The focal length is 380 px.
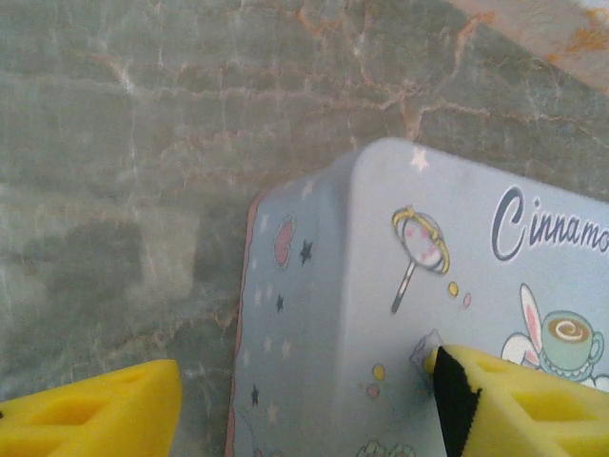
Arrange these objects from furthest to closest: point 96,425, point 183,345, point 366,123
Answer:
1. point 366,123
2. point 183,345
3. point 96,425

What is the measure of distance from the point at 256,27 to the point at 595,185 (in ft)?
0.91

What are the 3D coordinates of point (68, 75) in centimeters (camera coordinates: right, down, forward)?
(-7.6, -5.1, 12.2)

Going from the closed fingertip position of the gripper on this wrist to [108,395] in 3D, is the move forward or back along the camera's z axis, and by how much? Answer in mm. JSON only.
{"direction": "back", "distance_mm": 22}

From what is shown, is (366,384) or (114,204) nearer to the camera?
(366,384)

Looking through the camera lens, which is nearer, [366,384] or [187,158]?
[366,384]

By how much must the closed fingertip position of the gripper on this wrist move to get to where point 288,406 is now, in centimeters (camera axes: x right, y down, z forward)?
(-0.4, 1.2, 0.5)

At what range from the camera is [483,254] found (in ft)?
0.34

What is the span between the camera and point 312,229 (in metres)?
0.10

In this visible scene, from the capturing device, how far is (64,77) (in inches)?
4.79

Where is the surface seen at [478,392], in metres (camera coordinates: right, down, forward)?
(0.034, 0.031, 0.071)

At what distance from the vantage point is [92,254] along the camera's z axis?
0.12 m

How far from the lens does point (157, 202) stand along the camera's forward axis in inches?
5.25

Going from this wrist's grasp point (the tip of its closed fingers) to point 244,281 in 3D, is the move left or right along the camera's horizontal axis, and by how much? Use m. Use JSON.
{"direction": "left", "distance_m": 0.023}

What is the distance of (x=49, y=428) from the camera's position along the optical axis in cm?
6.2

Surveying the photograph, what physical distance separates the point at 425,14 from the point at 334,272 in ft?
0.60

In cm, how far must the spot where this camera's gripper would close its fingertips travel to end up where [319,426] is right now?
1.4

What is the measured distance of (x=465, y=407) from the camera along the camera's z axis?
0.08 m

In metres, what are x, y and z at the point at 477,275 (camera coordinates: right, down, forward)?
(0.049, 0.013, 0.103)

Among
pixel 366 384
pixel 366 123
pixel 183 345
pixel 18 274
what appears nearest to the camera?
pixel 366 384

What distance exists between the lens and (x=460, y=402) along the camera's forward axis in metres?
0.08

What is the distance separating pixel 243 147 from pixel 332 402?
10.3 centimetres

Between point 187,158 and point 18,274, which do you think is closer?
point 18,274

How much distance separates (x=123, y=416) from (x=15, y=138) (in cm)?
9.6

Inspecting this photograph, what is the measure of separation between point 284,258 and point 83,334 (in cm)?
7.1

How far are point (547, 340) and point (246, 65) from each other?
0.481ft

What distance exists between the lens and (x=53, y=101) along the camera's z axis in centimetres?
12.0
